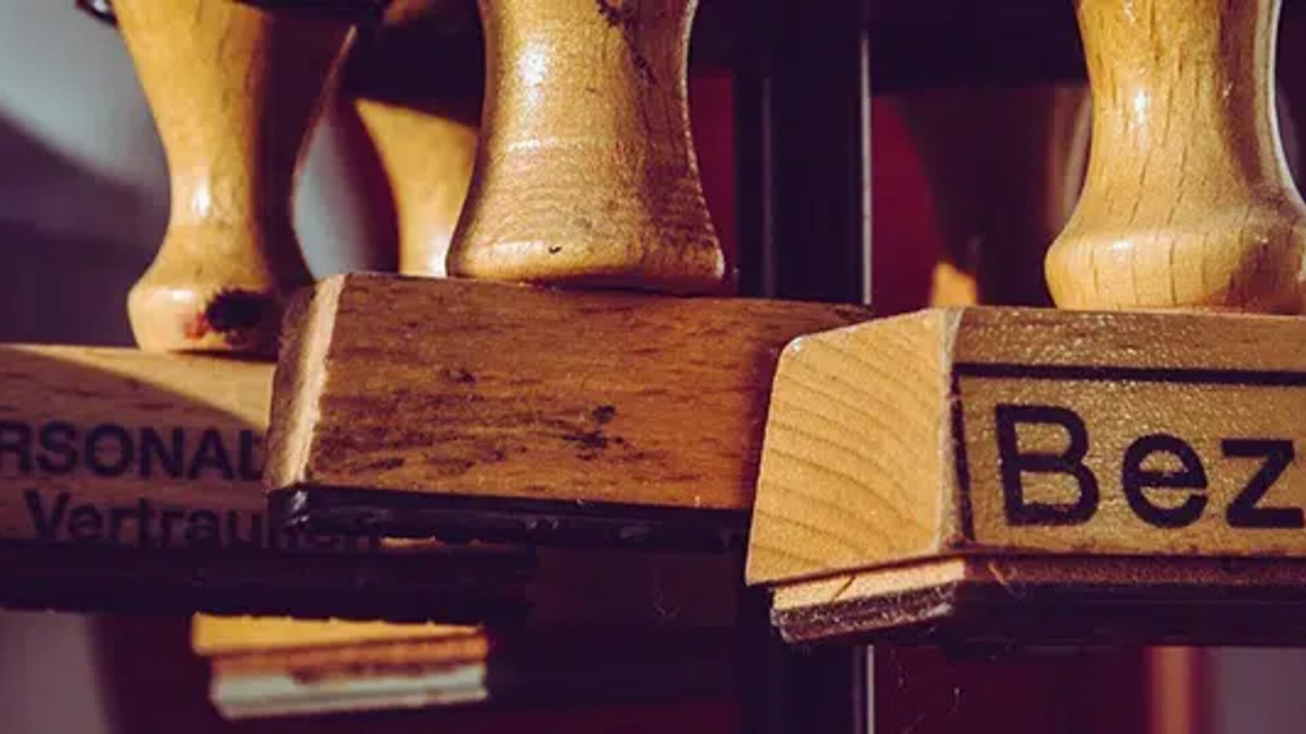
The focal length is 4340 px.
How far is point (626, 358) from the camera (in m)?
0.347
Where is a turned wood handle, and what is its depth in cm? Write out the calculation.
Pixel: (422, 177)
Edges: (410, 107), (439, 276)
Size in pixels = sqrt((439 - 410)^2 + (276 - 107)^2) = 171 px
True size ≈ 1.9 cm
Distance from the camera = focal length * true size / size in pixels = 4340 * 1.9 / 171 = 48.2 cm
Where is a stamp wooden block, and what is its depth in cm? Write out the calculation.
Pixel: (529, 412)
Edges: (273, 412), (864, 317)
Size in pixels = sqrt((864 - 273)^2 + (412 - 317)^2) = 599 px
True size ≈ 4.7 cm
Distance from the camera = focal length * true size / size in pixels = 4340 * 4.7 / 599 = 34.1 cm
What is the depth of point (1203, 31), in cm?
35.5
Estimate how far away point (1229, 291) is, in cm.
34.6
